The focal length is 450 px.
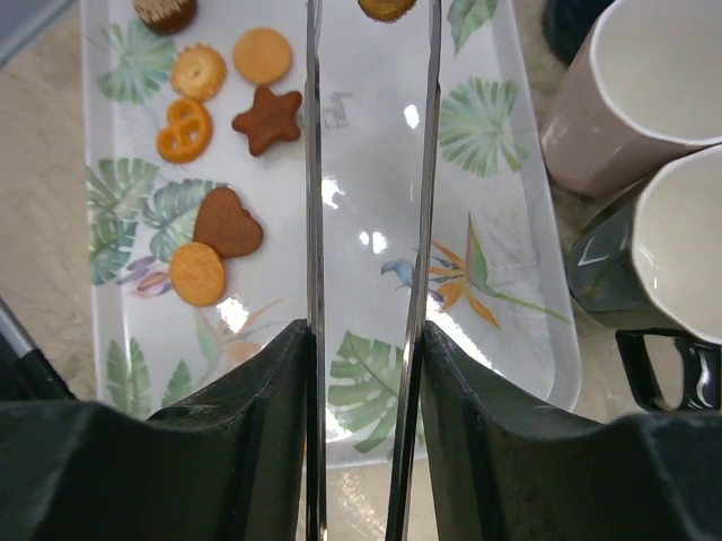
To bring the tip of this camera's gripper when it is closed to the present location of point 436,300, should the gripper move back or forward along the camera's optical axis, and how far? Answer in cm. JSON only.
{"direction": "forward", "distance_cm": 13.9}

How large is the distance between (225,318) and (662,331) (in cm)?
25.1

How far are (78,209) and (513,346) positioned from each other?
32.4cm

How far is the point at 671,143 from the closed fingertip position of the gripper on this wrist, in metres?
0.152

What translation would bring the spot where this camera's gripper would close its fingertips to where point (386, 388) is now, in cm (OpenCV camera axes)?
(1.2, 5.3, 13.6)

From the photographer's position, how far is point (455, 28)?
1.023ft

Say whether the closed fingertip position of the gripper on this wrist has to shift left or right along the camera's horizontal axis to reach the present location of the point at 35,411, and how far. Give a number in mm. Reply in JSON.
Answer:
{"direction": "left", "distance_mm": 24}

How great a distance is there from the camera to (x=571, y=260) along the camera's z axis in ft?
0.852

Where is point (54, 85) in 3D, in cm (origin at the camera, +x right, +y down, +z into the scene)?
(-24.3, -14.9, 33.8)

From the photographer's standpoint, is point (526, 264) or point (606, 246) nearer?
point (606, 246)

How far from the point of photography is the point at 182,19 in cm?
32.1

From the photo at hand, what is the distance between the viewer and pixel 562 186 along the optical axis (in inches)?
11.02

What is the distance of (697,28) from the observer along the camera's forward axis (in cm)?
20.7

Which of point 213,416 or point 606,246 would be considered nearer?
point 213,416

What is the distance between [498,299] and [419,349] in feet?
0.609

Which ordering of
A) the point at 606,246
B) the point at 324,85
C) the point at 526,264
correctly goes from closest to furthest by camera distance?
the point at 606,246
the point at 526,264
the point at 324,85

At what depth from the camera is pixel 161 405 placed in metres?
0.296

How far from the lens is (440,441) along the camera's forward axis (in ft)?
0.244

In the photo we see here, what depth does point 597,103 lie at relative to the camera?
0.195 meters

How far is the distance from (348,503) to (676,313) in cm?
21.7

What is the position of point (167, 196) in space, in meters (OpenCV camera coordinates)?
(-0.143, -0.057, 0.313)

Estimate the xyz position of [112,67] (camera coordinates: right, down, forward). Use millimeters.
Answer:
(-195, -159, 331)

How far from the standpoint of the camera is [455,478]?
0.061 meters

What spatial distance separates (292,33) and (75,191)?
199mm

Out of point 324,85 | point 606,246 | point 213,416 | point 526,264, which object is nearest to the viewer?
point 213,416

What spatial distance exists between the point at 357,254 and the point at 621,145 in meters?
0.162

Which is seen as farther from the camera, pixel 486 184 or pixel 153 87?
pixel 153 87
